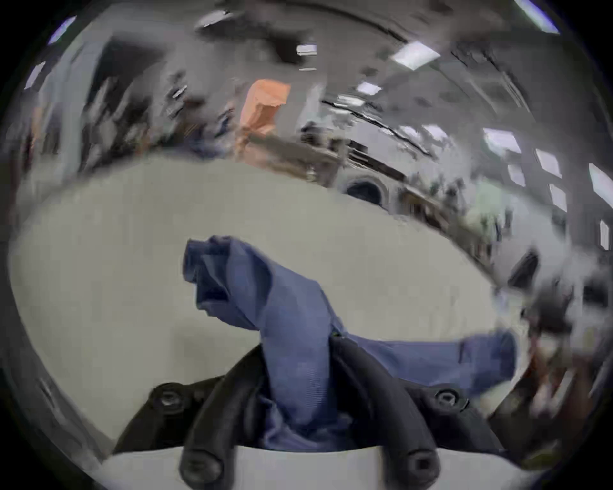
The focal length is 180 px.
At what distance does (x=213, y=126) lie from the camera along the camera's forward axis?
2.729 meters

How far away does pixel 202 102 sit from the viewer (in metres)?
3.415

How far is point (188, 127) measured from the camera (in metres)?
2.943

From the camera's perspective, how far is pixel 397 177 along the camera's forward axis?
1.354 metres

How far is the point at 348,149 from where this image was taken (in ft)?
4.073

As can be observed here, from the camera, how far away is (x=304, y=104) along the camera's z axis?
15.452ft

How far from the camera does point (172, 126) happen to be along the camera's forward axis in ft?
7.333
